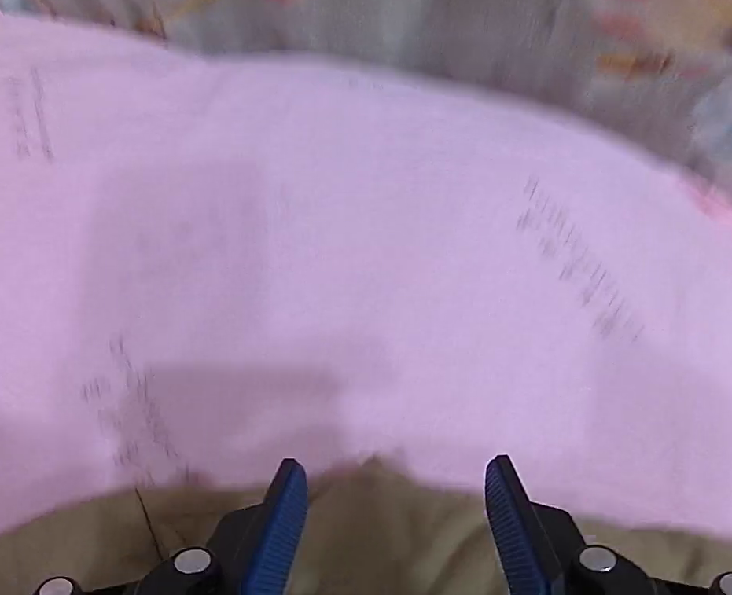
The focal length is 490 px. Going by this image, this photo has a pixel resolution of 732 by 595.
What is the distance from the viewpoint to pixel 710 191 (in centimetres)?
34.1

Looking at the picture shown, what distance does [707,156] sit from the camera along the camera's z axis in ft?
1.031

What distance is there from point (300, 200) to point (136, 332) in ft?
0.384

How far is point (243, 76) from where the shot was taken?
325mm

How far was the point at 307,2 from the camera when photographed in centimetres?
28.0

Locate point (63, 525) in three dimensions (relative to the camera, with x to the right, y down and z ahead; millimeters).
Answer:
(-116, 81, 141)

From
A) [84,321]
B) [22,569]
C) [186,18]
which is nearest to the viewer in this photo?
[22,569]

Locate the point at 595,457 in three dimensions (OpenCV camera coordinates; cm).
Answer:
(11.0, 7.6, 20.5)

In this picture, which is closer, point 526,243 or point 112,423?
point 112,423

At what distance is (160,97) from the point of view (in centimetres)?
31.7

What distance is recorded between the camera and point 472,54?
0.298 m

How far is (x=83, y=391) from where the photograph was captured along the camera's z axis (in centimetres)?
18.2

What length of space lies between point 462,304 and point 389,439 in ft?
0.272

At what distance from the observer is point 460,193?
28.9 centimetres

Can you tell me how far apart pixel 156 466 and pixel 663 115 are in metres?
0.391

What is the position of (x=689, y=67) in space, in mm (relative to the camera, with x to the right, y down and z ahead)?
(224, -171, 258)

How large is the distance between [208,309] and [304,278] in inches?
1.95

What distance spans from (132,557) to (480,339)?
0.599ft

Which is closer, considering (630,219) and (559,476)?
(559,476)

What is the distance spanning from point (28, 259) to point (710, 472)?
15.25 inches

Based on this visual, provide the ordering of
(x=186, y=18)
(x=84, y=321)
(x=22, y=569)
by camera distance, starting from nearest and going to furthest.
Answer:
1. (x=22, y=569)
2. (x=84, y=321)
3. (x=186, y=18)

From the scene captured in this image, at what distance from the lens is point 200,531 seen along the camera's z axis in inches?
5.93
